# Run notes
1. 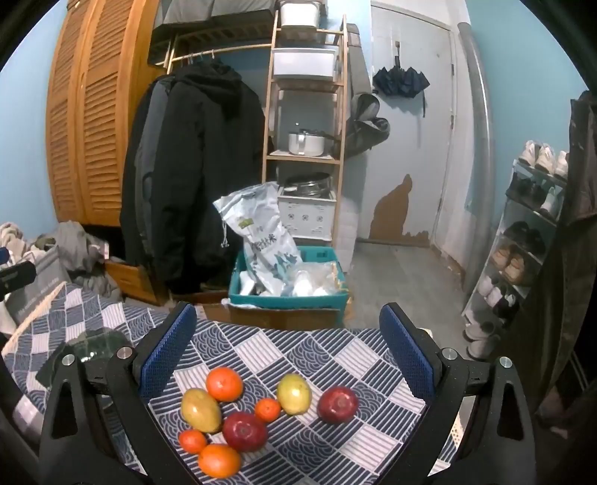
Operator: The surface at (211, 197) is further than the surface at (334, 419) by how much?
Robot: roughly 40.7 centimetres
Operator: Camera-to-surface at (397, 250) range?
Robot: roughly 168.4 centimetres
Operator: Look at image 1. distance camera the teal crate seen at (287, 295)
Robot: roughly 67.2 centimetres
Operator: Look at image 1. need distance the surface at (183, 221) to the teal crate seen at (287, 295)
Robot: roughly 40.4 centimetres
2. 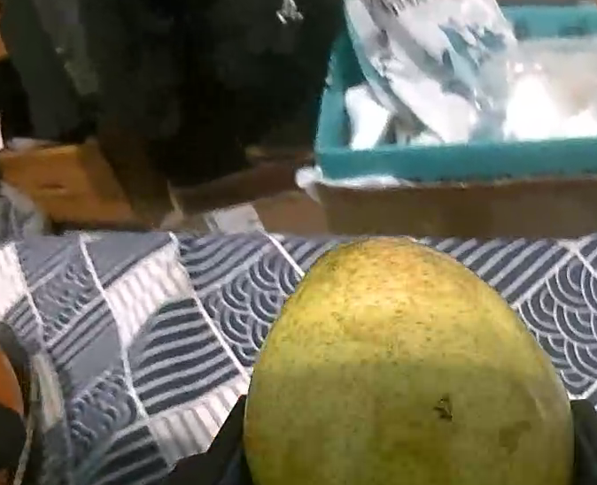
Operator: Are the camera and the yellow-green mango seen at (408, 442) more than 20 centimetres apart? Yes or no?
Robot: no
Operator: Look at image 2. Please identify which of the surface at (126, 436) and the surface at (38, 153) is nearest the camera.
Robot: the surface at (126, 436)
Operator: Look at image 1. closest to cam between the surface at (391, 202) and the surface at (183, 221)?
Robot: the surface at (183, 221)
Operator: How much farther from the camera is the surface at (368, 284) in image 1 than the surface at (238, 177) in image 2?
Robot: 40.9 centimetres
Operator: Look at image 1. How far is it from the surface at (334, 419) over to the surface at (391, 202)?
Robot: roughly 161.6 centimetres
